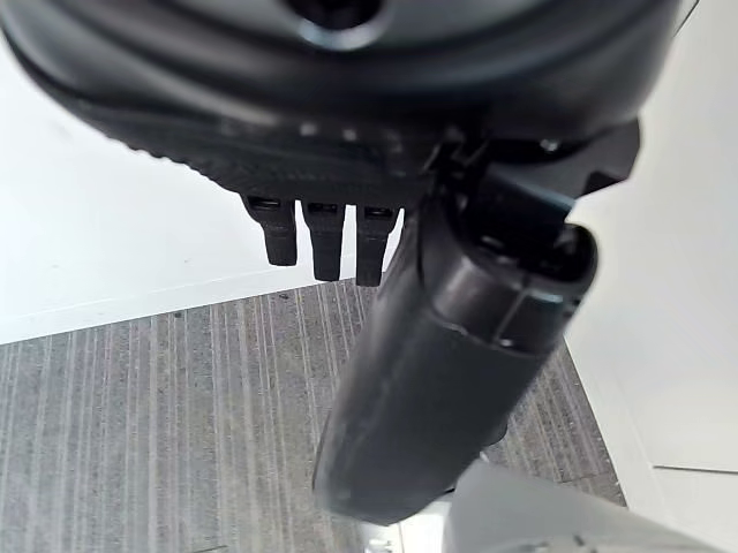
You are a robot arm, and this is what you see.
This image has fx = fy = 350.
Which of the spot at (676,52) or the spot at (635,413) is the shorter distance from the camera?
the spot at (676,52)

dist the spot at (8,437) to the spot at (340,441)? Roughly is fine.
about 0.87 m

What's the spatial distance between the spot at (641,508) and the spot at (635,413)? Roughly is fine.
about 0.14 m

